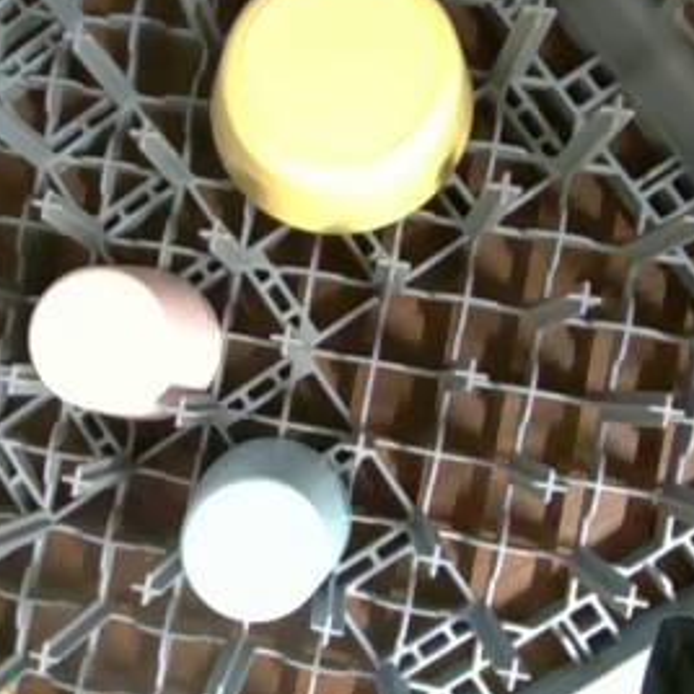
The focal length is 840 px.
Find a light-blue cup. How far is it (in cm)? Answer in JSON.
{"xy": [268, 519], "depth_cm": 32.8}
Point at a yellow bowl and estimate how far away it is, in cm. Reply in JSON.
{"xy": [343, 91], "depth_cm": 34.5}
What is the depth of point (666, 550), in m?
0.400
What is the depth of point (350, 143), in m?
0.344
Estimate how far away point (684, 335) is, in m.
0.407
